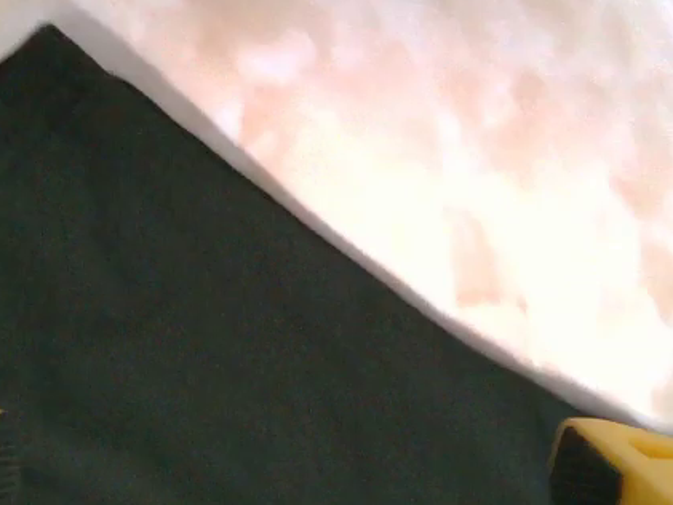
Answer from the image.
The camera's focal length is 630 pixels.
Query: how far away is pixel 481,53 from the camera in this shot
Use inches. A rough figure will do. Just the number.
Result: 9
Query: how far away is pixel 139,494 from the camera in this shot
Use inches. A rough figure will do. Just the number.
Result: 8
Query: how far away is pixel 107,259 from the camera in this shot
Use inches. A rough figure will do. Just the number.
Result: 7
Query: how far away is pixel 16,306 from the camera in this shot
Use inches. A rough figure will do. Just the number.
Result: 7
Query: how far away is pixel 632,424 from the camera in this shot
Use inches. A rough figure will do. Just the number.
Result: 11
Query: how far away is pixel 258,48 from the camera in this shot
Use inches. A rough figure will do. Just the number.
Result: 7
